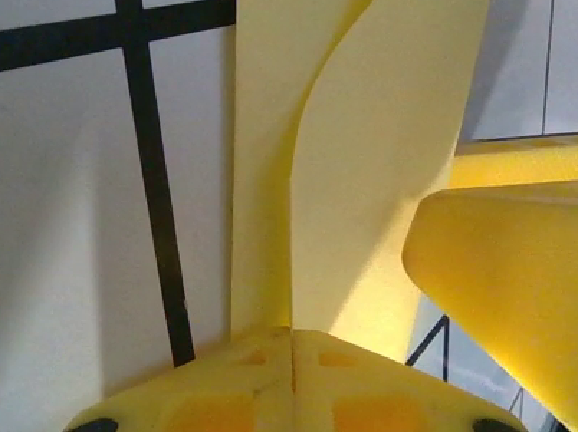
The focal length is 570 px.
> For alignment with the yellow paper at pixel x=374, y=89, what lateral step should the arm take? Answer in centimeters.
1.6 centimeters to the right
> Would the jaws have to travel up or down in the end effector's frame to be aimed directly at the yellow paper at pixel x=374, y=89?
up
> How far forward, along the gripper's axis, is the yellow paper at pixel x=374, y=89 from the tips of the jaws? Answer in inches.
1.2 inches
